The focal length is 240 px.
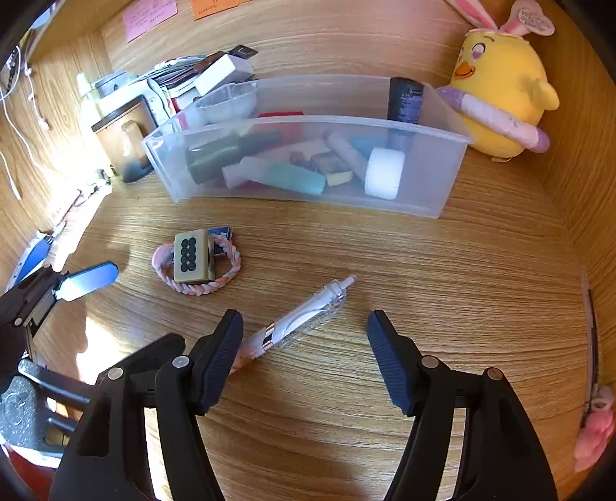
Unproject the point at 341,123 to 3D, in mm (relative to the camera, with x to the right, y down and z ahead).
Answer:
(22, -77, 123)

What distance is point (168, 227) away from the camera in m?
0.199

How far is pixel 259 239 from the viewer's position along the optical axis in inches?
6.83

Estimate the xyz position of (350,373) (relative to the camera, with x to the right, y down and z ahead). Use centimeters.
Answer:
(2.4, 6.0, 11.0)

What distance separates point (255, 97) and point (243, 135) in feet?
0.549

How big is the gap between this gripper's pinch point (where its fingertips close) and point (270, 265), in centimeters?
4.7

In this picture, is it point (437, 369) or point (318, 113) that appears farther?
point (318, 113)

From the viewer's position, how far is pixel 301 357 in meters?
0.119

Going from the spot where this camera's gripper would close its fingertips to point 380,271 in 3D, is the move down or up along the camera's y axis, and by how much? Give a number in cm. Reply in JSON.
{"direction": "up", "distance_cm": 2.6}

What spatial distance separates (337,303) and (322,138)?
3.98 inches

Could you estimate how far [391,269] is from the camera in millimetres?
144

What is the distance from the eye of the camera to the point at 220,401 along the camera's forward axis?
0.106 m

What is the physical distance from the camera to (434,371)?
0.215ft

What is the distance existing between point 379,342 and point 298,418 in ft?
0.182

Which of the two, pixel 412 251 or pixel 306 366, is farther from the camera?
pixel 412 251

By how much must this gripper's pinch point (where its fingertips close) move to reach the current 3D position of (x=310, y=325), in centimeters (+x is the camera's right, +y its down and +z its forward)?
(0.3, 0.2, 0.0)

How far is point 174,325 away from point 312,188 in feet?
0.461

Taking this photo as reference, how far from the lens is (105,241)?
206mm

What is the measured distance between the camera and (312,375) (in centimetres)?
11.2

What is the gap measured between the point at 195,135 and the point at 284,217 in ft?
0.317

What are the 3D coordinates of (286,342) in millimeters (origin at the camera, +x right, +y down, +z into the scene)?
(-9, 48, 125)

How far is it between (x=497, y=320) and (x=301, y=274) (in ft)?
0.439

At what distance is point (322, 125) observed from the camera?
12.7 centimetres

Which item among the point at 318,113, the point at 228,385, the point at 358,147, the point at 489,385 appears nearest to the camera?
the point at 489,385

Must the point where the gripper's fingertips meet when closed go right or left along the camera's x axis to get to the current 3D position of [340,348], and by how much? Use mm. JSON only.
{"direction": "right", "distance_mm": 19}

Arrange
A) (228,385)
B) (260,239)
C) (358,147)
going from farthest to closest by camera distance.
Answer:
(260,239) → (358,147) → (228,385)
